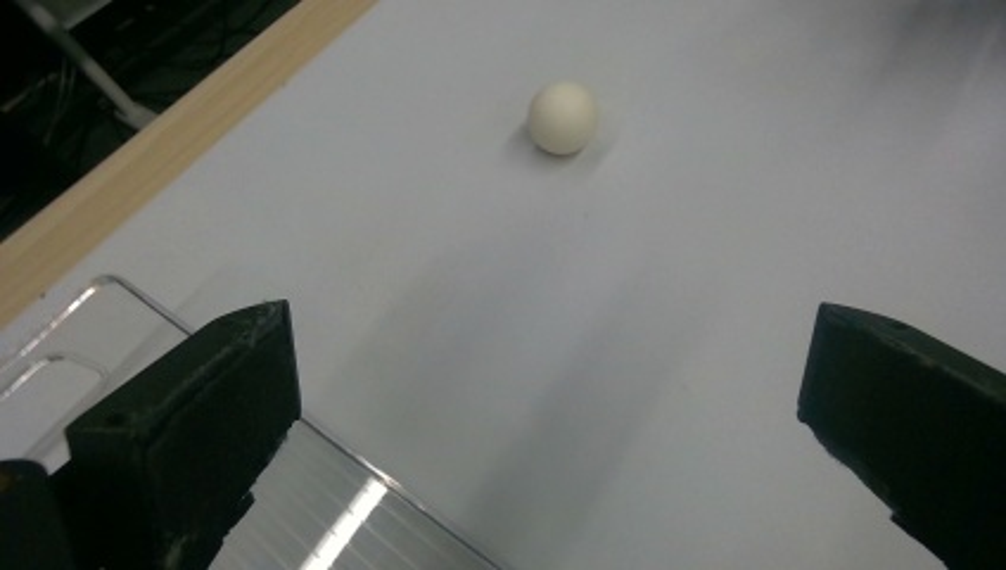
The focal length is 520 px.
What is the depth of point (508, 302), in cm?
27.2
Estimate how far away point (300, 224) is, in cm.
31.8
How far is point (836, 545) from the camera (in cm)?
20.1
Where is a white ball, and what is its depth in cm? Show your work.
Location: (563, 105)
Opposite edges: (562, 81), (562, 153)
Apparent span = 153 − 81 = 72 px
True span ≈ 3.9 cm
Depth = focal length × true span ÷ apparent span = 520 × 3.9 ÷ 72 = 28.2 cm
